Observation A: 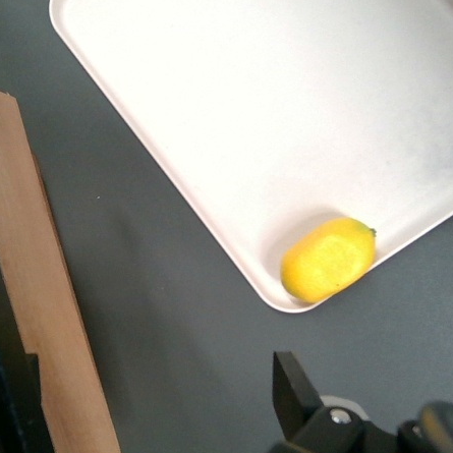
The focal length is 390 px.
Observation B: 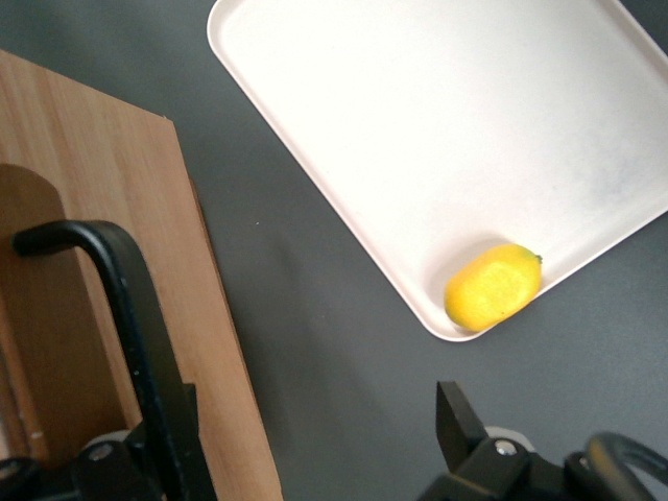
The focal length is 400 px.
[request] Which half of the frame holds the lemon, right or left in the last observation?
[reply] Right.
